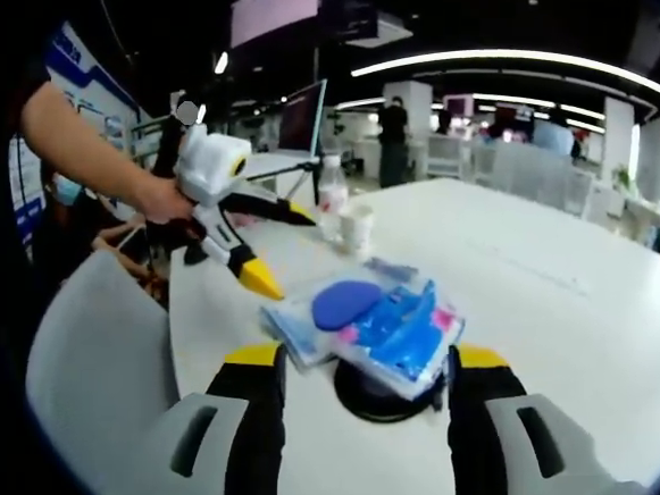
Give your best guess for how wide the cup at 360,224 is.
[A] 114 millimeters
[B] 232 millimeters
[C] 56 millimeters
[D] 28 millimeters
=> [C] 56 millimeters
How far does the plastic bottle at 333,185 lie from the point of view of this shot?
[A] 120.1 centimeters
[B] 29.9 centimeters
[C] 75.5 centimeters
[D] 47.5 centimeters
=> [D] 47.5 centimeters
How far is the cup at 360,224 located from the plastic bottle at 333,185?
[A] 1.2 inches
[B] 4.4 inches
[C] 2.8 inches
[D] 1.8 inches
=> [B] 4.4 inches
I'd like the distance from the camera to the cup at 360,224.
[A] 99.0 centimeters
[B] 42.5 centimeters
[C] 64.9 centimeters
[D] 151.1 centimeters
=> [B] 42.5 centimeters
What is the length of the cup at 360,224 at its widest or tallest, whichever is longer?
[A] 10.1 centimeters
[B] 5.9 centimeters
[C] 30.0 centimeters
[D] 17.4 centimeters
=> [A] 10.1 centimeters
